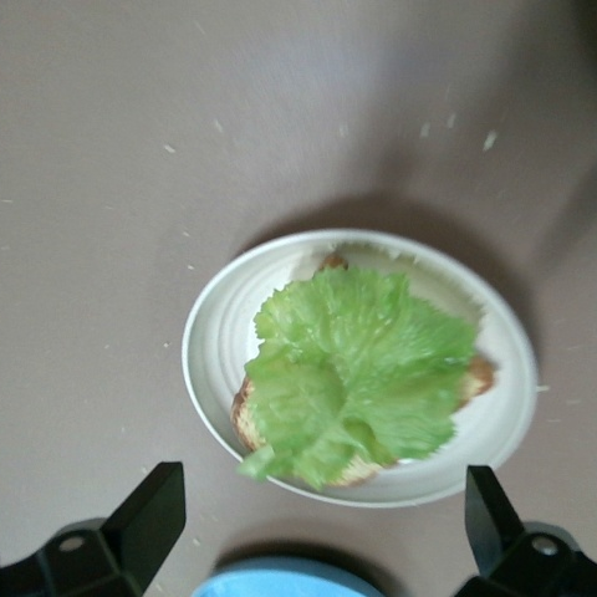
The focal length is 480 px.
Q1. Q: Based on the wrist camera image, which vertical direction must the end effector shift to point directly at the lettuce leaf at pixel (357,370)?
A1. up

Q2. Sideways adjustment for the lettuce leaf at pixel (357,370)? No need to be exact. Write numbers in words.
A2. one centimetre right

Q3. How much further along its pointing direction must the tool tip go to reach the level of the lettuce leaf at pixel (357,370)? No need to be exact. Write numbers in words.
A3. seven centimetres

